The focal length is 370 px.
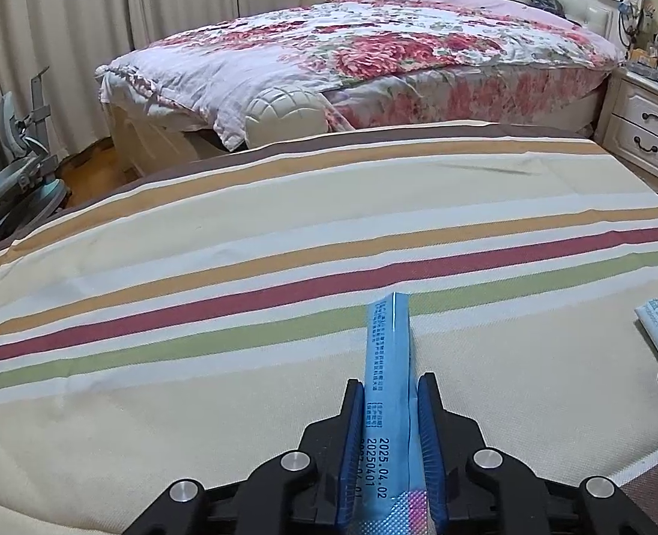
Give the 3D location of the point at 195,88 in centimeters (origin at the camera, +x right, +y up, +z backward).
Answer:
(-21.1, 27.1, -48.8)

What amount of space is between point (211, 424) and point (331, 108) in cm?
38.9

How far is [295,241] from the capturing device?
18.7cm

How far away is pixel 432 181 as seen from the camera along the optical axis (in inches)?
8.45

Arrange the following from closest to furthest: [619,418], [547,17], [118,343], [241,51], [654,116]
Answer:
1. [619,418]
2. [118,343]
3. [241,51]
4. [654,116]
5. [547,17]

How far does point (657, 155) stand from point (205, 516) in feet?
6.06

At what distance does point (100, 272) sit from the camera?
0.630 ft

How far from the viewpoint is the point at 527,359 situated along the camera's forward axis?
4.87 inches

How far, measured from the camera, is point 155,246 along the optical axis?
200 millimetres

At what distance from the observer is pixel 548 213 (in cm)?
18.4

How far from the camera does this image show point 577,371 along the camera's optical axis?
116mm

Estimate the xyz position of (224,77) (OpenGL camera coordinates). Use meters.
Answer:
(-0.152, 0.261, -0.446)

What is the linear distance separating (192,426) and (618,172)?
322 mm

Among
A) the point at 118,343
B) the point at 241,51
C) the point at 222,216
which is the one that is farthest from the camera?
the point at 241,51

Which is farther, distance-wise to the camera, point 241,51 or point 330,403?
point 241,51

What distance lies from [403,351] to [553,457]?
6.6cm

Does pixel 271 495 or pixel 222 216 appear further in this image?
pixel 222 216

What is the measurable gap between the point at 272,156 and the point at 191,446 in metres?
0.20

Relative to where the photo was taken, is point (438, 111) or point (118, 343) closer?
point (118, 343)

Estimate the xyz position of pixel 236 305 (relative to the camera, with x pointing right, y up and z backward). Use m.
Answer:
(-0.042, -0.016, -0.161)

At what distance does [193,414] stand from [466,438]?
0.10 meters

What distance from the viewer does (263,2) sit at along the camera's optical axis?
2295 mm

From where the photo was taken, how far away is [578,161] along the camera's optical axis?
0.23 metres
